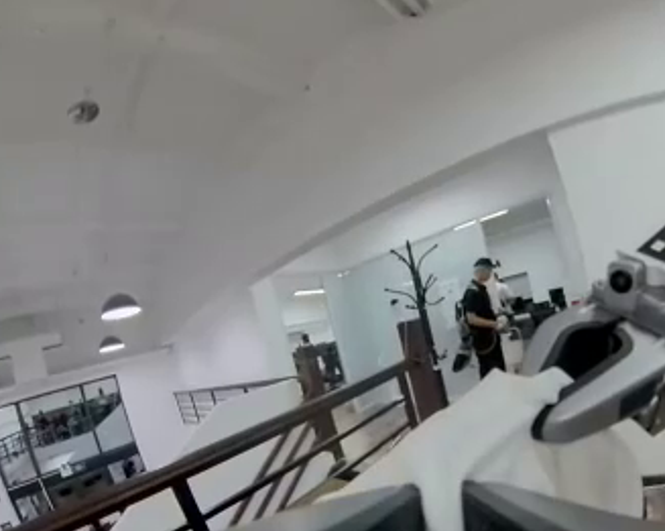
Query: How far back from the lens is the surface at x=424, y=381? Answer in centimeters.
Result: 203.8 centimetres.
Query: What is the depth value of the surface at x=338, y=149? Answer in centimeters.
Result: 260.3 centimetres.
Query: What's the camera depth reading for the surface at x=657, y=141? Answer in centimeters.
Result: 102.1 centimetres.
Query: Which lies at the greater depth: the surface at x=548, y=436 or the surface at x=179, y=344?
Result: The surface at x=179, y=344.
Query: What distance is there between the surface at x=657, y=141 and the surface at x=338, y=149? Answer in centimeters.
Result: 222.0 centimetres.
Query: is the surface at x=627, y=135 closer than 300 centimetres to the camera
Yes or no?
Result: Yes.
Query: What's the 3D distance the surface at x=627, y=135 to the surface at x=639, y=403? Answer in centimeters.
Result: 188.1 centimetres.
